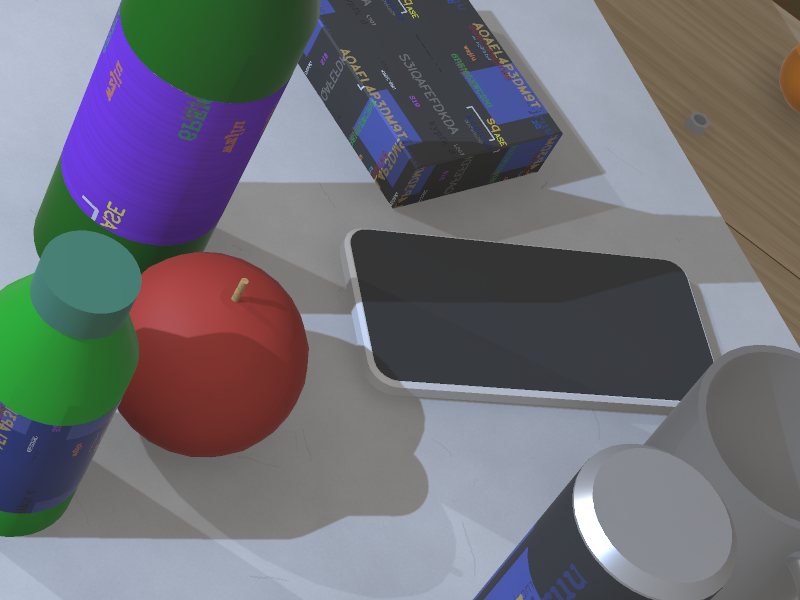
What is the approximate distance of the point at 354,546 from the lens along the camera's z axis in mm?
720

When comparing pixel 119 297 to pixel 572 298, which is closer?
pixel 119 297

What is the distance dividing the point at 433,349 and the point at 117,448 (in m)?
0.133

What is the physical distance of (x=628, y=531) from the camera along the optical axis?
59.2 centimetres

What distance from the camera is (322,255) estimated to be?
0.795 m

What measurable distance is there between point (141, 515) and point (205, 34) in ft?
0.544

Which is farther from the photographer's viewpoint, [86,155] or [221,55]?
[86,155]

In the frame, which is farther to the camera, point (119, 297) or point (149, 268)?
point (149, 268)

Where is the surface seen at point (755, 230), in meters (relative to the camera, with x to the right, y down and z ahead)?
(0.320, -0.063, 1.874)

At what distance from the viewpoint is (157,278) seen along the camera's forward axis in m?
0.686

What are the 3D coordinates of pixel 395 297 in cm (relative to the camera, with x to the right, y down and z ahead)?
(-0.2, -0.1, 78.5)

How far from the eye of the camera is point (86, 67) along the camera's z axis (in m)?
0.807

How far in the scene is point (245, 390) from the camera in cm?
67.5

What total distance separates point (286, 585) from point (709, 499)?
161 millimetres

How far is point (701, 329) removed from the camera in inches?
32.97

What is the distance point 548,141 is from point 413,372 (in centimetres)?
13.5

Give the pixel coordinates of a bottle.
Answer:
(61, 372)

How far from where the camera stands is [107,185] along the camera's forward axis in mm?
696
